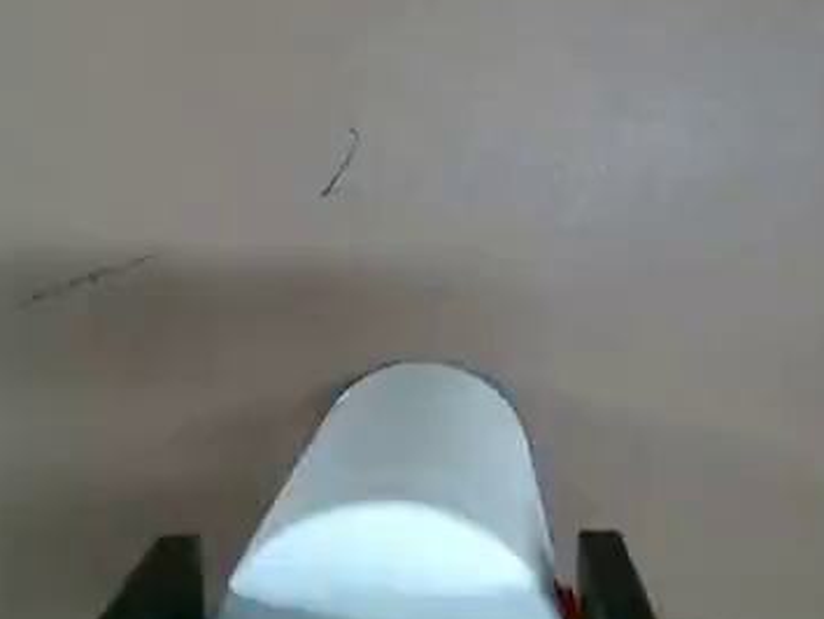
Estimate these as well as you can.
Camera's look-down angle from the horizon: 84°
